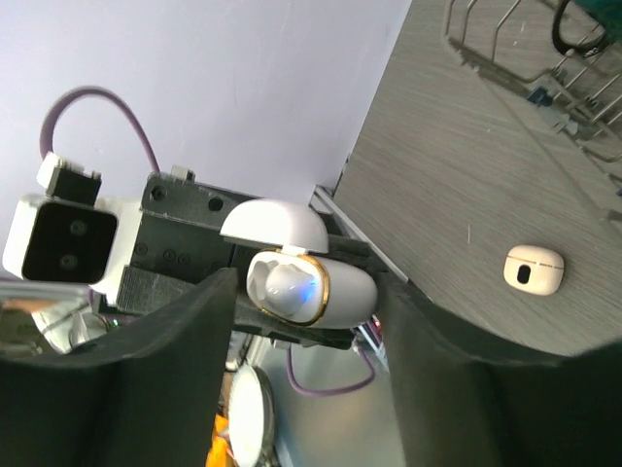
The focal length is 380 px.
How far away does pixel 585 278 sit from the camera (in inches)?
13.35

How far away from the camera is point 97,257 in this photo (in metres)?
0.203

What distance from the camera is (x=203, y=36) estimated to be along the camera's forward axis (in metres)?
0.591

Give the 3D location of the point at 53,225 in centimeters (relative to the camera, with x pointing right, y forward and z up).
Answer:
(-12.7, 18.4, 0.4)

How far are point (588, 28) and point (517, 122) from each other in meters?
0.100

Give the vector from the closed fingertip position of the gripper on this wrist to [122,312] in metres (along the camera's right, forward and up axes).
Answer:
(-0.094, 0.044, -0.023)

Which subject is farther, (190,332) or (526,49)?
(526,49)

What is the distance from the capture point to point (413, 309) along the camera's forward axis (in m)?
0.099

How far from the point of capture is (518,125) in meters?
0.416

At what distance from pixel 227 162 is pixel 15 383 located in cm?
68.6

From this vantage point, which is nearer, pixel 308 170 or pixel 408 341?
pixel 408 341

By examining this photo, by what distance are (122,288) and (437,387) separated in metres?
0.165

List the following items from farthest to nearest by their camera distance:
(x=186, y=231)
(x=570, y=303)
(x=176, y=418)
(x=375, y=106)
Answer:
(x=375, y=106), (x=570, y=303), (x=186, y=231), (x=176, y=418)

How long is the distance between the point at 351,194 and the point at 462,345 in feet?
2.035

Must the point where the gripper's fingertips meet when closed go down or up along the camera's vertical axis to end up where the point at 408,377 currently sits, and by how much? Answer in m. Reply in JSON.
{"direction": "down", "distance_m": 0.019}

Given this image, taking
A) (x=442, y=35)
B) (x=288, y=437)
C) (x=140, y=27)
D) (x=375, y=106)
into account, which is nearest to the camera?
(x=442, y=35)

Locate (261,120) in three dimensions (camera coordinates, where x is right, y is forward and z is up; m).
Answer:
(-0.091, 0.686, 0.203)

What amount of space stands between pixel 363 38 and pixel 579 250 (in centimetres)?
51.4

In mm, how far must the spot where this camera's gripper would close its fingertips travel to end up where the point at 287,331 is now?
54

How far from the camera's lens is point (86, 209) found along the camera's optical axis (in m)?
0.197

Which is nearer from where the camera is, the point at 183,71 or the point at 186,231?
the point at 186,231

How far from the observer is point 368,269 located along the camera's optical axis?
13.6 centimetres

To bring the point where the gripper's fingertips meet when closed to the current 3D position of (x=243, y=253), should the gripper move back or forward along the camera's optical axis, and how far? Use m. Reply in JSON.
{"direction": "forward", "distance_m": 0.055}

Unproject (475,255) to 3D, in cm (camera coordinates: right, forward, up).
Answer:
(19.0, 44.2, -2.6)

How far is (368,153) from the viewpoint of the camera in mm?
658

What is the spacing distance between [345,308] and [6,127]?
665mm

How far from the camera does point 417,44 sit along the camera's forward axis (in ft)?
1.914
